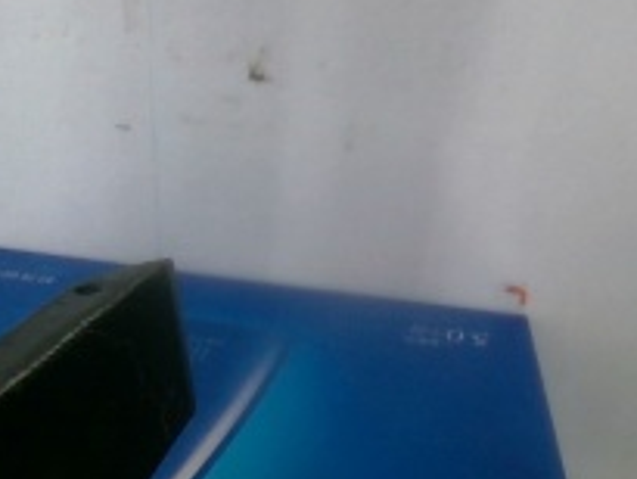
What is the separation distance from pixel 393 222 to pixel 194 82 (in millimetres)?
93

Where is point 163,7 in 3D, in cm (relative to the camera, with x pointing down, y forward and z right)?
(-8.5, 26.5, -5.5)

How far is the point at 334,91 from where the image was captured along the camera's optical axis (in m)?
0.263

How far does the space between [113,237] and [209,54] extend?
0.288 ft

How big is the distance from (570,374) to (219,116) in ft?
0.601

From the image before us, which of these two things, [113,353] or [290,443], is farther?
[290,443]

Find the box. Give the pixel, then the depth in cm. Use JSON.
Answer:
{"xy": [334, 461], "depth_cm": 18.5}

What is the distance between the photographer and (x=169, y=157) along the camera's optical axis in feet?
0.933

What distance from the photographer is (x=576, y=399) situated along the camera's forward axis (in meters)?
0.288

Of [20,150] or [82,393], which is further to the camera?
[20,150]

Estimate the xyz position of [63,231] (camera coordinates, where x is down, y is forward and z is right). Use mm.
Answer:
(-3, 304, -102)

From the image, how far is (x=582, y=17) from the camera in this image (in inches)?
9.34

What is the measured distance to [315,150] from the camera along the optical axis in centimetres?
27.3

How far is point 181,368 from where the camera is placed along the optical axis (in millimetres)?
96

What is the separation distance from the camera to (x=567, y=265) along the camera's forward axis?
10.57 inches

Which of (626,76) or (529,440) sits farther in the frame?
(626,76)

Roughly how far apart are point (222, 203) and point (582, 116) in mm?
148

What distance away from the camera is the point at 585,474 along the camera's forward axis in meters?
0.299
